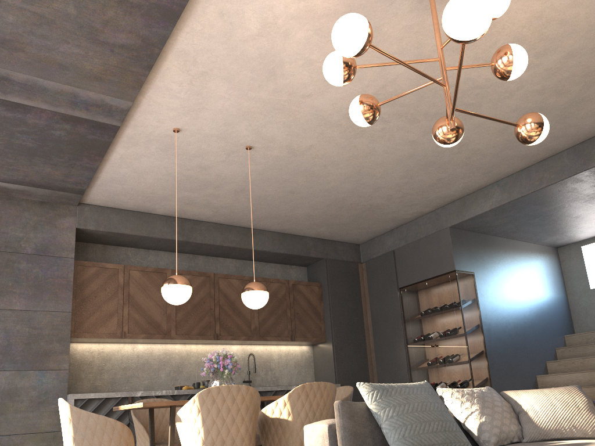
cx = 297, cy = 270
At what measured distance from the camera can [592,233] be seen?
23.4 ft

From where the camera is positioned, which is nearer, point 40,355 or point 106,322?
point 40,355

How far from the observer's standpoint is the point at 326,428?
8.86ft

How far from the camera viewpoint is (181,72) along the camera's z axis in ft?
12.1

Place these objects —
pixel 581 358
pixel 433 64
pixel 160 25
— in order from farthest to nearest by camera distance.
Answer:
pixel 581 358 > pixel 433 64 > pixel 160 25

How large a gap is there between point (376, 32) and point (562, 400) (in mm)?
2655

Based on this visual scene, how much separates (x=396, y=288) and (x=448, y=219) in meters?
1.23

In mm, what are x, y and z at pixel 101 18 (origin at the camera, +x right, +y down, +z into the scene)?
(-1179, -1515, 3094)

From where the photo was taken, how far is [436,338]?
21.3 feet

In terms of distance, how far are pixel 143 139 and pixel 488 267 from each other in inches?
180

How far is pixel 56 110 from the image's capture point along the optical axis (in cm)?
396

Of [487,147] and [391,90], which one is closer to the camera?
[391,90]

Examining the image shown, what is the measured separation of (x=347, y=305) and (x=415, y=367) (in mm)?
1330

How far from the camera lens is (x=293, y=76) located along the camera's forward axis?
383 cm

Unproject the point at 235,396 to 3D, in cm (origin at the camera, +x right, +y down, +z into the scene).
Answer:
(-39, 79, 318)

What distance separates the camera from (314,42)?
349 cm

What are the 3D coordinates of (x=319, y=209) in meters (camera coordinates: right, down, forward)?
(0.28, -0.76, 6.43)

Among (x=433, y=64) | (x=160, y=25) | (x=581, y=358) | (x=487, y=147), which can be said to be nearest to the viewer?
(x=160, y=25)

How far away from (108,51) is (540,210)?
16.4ft

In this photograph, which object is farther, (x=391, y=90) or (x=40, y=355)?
(x=40, y=355)

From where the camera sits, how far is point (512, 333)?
21.7 feet

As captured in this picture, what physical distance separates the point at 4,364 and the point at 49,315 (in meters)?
0.62

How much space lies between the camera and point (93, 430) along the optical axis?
10.6 feet
